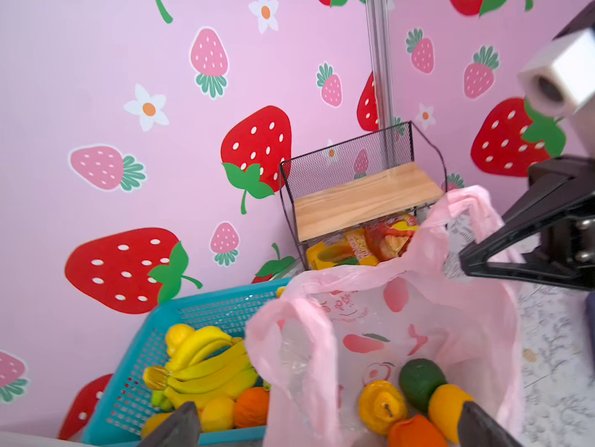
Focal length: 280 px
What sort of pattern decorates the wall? The wall is covered with red and pink strawberries and small white flowers on a pink background.
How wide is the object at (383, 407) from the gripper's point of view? 6.6 cm
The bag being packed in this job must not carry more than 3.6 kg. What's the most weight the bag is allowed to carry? The bag may carry at most 3.6 kg.
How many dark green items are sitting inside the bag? Just one.
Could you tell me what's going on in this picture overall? An open pink plastic bag holding several fruit-like items stands in front of a blue basket with bananas and other yellow and orange produce. Behind them is a dark wire rack with a wooden top and colourful packages below, against a decorated pink wall. Part of a black and white robot gripper reaches in from the right.
